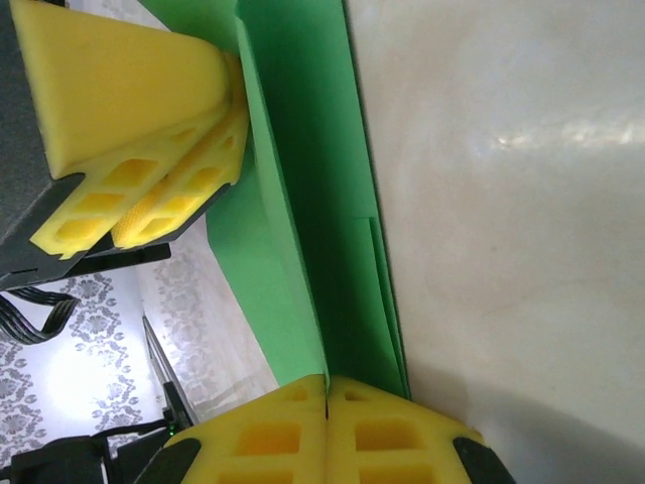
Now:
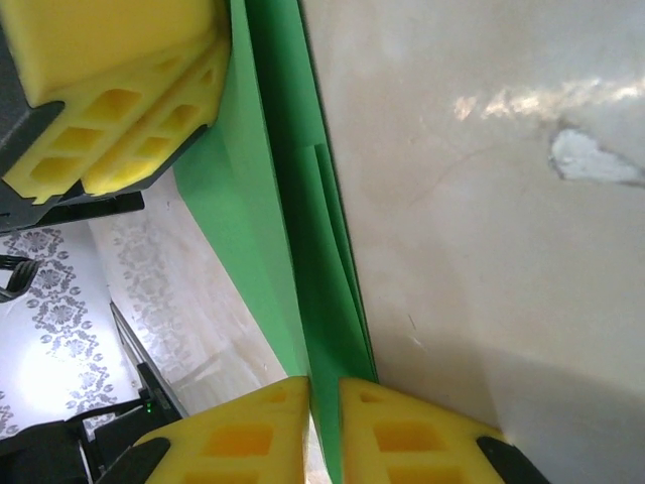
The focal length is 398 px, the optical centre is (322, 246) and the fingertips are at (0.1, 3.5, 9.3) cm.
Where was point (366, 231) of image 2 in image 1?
[426, 325]
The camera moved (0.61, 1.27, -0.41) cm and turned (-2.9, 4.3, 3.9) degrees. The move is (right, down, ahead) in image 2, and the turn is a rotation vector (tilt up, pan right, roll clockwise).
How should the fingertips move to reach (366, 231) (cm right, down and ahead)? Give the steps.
Match in image 1: (426, 325)
Lens distortion: small
Corrected for the turn = (426, 325) rotated by (2.9, -4.3, -3.9) degrees = (398, 297)
Shift in y = 297 - 231 = 66 px
Pixels from centre = 297 - 246 = 51 px
Depth = (focal length * move down - pixels from centre * move ahead) / shift = (398 * 1.27 - 51 * (-0.41)) / 66 = (505.46 - (-20.91)) / 66 = 526.37 / 66 = 8.0 cm
Right of the camera = (x - centre x) * depth / focal length = (366 - 322) * 8.0 / 398 = 0.9 cm
Down from the camera = (y - centre y) * depth / focal length = (231 - 246) * 8.0 / 398 = -0.3 cm
From the fingertips = (right, down, depth) - fingertips = (0.9, -0.3, 8.0) - (0.1, 3.5, 9.3) = (0.8, -3.8, -1.3) cm
Is that point where the fingertips would close? no
